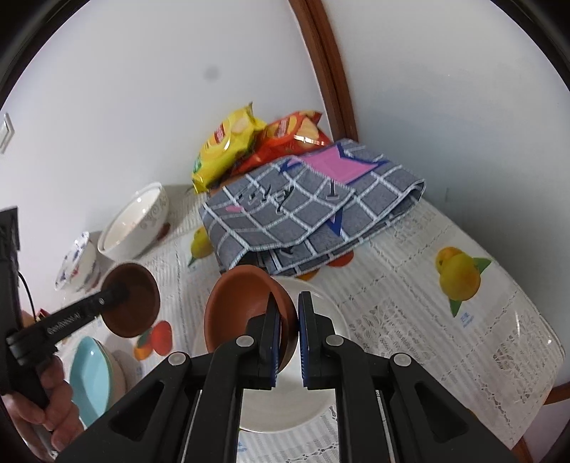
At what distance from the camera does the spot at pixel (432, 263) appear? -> I'd say 7.8 inches.
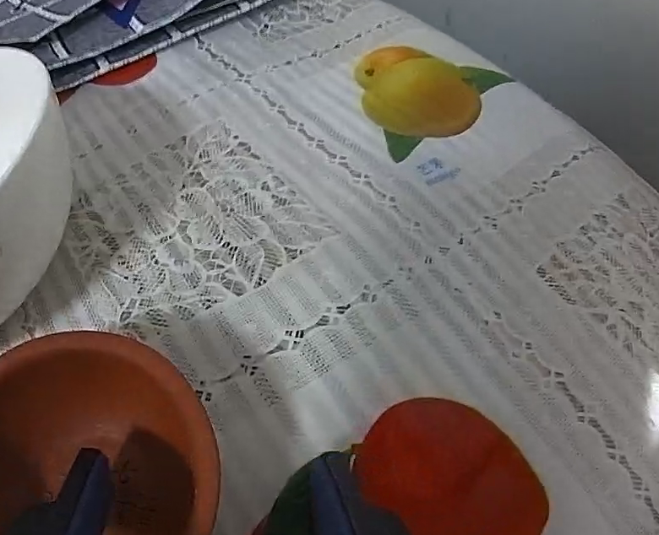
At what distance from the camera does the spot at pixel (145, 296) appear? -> I'd say 6.0 inches.
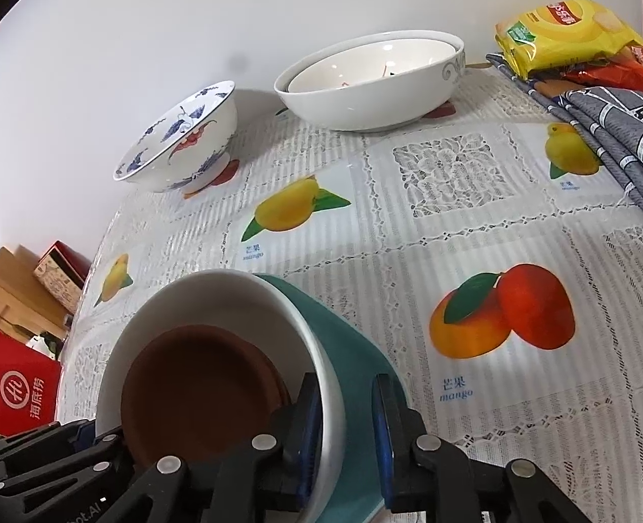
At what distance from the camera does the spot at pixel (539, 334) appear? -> I'd say 5.1 inches.
